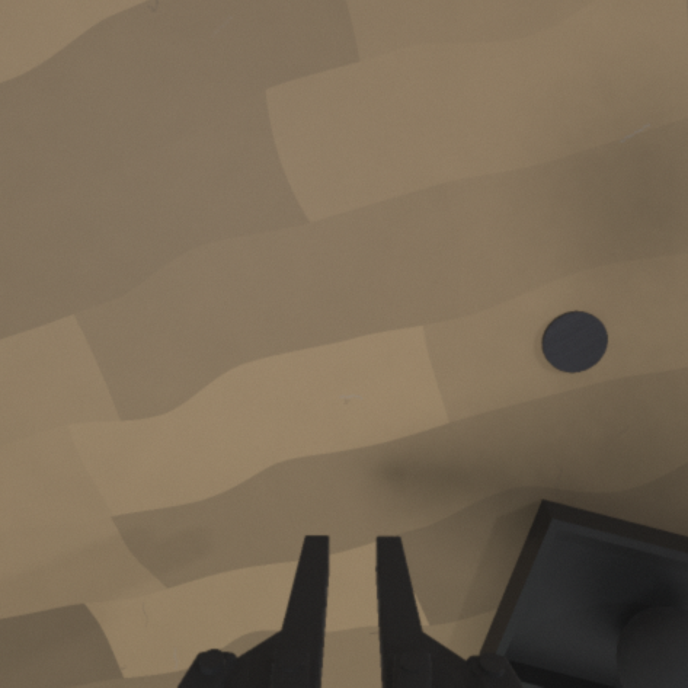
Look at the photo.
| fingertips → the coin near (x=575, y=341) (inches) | 4 |
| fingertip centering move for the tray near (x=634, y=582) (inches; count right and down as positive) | [4, 2] |
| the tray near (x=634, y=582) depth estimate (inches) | 8 |
